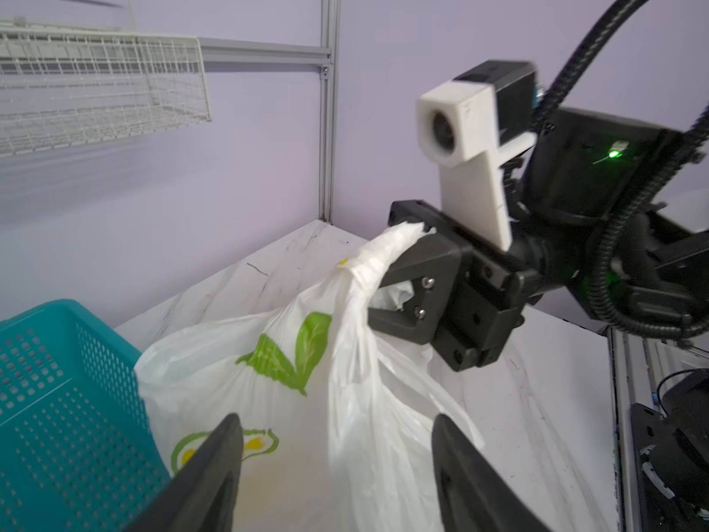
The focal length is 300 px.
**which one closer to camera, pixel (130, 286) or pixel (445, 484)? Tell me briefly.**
That's pixel (445, 484).

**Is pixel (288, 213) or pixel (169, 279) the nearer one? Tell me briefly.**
Pixel (169, 279) is nearer.

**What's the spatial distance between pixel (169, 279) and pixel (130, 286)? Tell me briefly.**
It comes to 2.6 inches.

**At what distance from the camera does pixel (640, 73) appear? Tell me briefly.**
18.8 inches, roughly.

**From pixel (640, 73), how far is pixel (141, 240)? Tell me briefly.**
My estimate is 33.2 inches.

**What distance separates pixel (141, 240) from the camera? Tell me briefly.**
Depth: 19.8 inches.

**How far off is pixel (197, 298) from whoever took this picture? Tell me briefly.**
The camera is 22.3 inches from pixel (197, 298).

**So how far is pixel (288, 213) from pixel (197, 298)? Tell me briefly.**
Approximately 12.7 inches.

